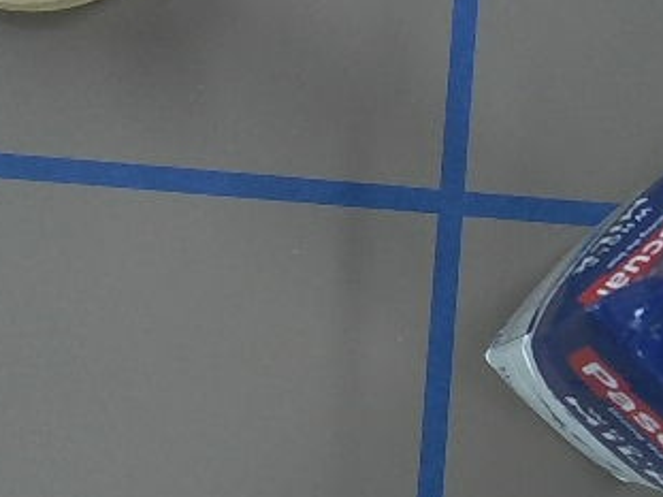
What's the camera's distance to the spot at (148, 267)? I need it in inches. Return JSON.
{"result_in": 15.4}

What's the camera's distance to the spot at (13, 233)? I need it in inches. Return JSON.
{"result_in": 15.6}

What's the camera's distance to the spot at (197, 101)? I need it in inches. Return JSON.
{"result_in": 15.8}

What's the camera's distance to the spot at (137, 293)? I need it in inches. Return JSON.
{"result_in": 15.4}

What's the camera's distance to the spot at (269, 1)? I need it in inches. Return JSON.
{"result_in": 16.0}

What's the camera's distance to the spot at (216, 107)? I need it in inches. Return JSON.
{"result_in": 15.8}

